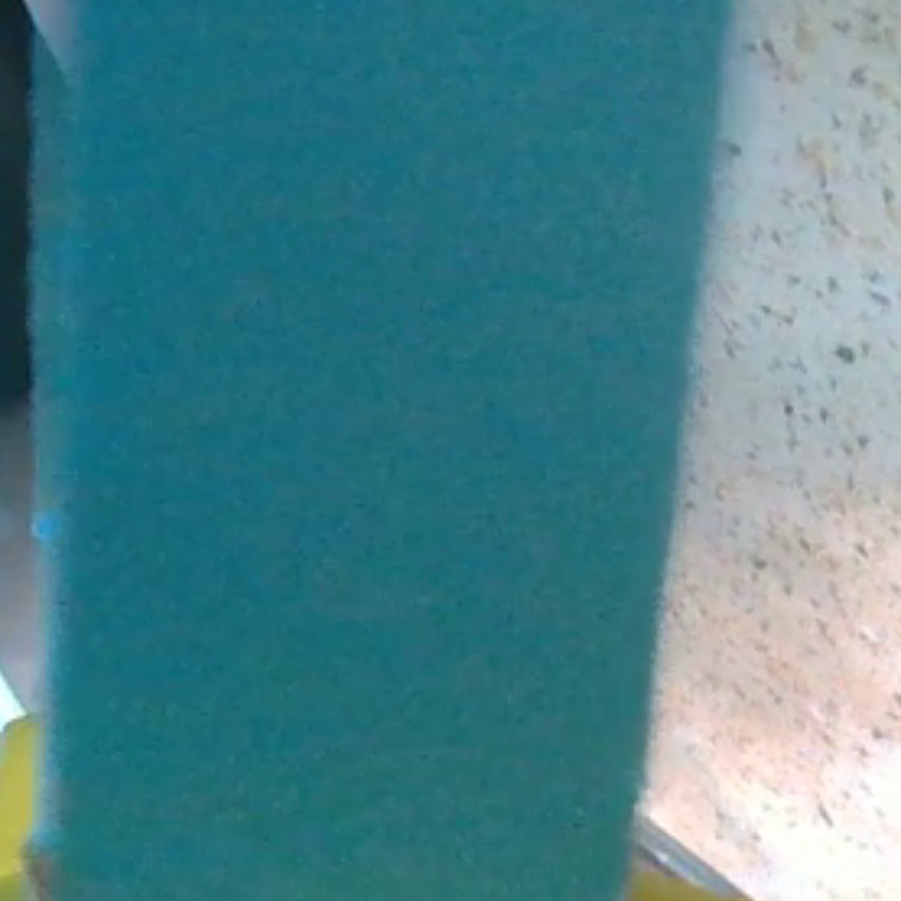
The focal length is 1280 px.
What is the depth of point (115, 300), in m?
0.048
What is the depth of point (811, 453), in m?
0.220
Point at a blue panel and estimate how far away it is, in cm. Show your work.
Pixel: (365, 463)
Edge pixels: (44, 422), (678, 446)
Span in the image = √((678 - 44)² + (446 - 422)²) = 634 px
Actual span ≈ 2.7 cm
Distance = focal length × actual span / span in the image = 1280 × 2.7 / 634 = 5.5 cm
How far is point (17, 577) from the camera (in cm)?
79.4
